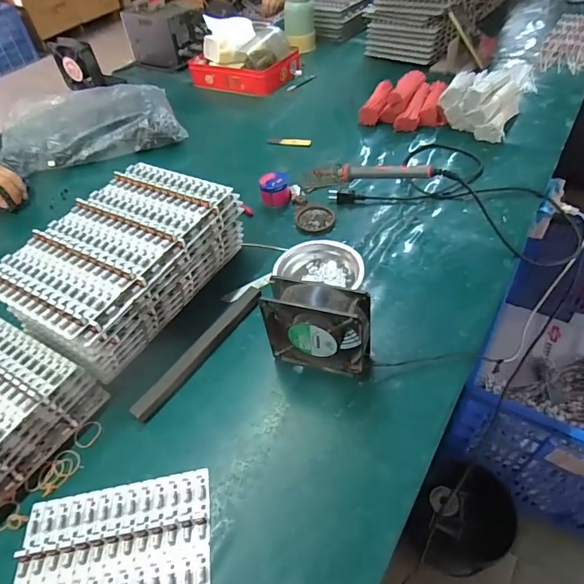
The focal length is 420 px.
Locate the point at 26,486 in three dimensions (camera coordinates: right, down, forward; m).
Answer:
(-0.299, 0.219, 0.476)

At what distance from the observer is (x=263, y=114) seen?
102.9 centimetres

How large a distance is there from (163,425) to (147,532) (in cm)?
12.2

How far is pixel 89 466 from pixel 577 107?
3.535 feet

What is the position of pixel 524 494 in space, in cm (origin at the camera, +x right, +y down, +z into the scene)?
(55.2, 48.1, 100.5)

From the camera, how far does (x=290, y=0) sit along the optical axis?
1.158m

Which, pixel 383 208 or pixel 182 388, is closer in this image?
pixel 182 388

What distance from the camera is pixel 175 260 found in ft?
1.817

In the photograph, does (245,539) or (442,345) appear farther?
(442,345)

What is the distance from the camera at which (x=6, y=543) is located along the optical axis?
0.440 metres

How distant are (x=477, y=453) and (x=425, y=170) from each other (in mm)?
725

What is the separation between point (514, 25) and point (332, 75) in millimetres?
676

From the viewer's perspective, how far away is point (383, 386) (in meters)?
0.503

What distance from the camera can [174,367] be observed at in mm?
557

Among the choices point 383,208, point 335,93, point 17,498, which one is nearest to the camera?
point 17,498

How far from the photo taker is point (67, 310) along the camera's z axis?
471mm

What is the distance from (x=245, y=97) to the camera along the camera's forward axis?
1.071m

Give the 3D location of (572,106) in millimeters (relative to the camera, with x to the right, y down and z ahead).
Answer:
(585, -388, 881)

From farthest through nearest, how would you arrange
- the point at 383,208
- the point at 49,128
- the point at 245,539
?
the point at 49,128 → the point at 383,208 → the point at 245,539

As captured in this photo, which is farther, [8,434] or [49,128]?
[49,128]

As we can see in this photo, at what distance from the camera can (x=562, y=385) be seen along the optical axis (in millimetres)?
1185

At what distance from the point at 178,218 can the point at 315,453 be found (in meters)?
0.348

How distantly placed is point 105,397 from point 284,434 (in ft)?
0.783
